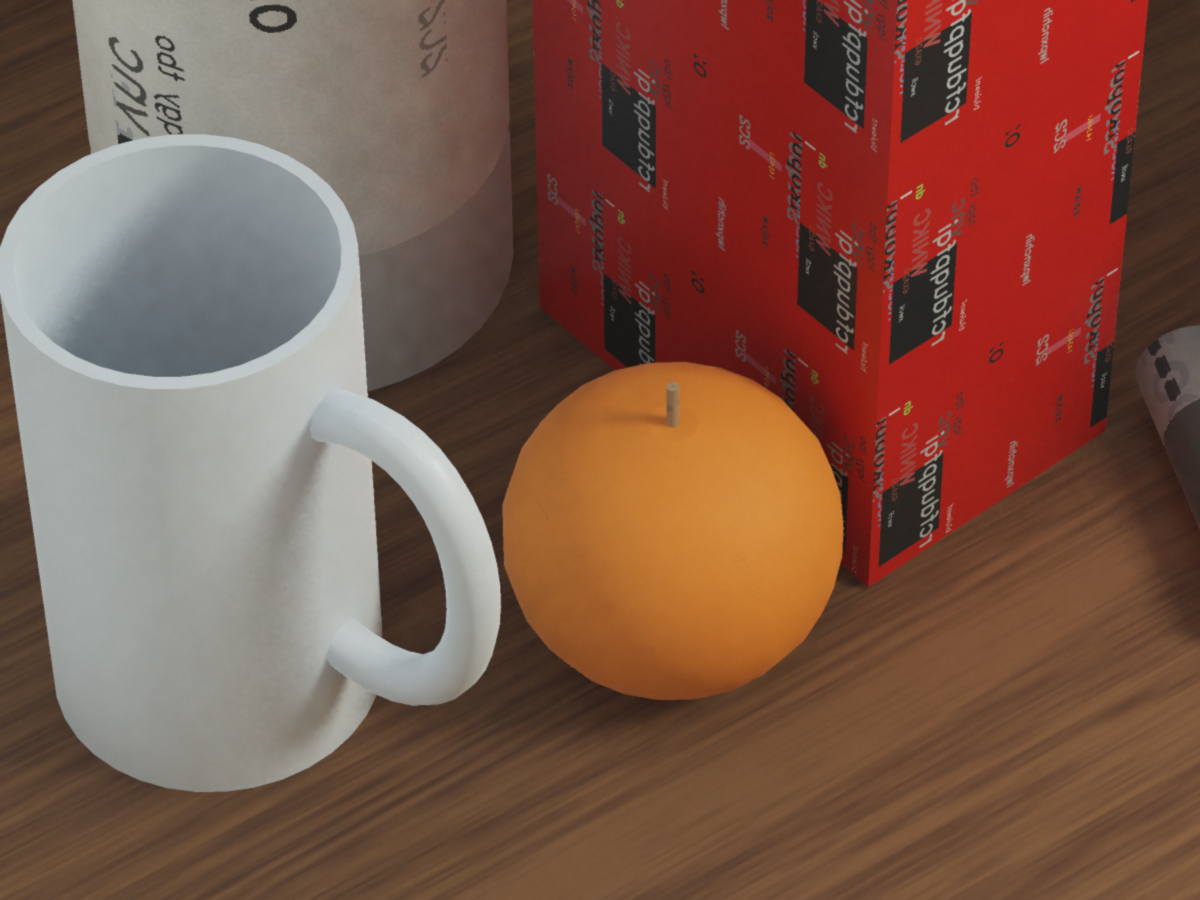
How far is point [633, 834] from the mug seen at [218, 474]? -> 11.8 centimetres
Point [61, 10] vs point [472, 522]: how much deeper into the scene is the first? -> 21.8 centimetres
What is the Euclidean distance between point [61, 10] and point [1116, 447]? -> 26.6 centimetres
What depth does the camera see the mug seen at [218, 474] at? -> 88.5 centimetres
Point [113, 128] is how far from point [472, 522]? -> 14.9 centimetres
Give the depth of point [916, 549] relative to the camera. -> 98.8 centimetres
